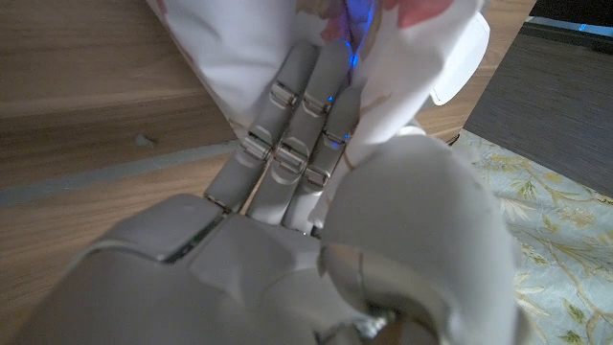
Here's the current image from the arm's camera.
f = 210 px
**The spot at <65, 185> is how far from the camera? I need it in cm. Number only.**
23.5

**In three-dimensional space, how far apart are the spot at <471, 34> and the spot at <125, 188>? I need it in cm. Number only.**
56.9

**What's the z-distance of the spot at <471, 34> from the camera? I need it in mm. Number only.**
363

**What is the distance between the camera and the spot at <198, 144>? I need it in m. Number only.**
0.285

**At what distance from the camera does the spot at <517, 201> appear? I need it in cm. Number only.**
67.3

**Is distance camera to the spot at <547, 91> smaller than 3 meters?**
yes

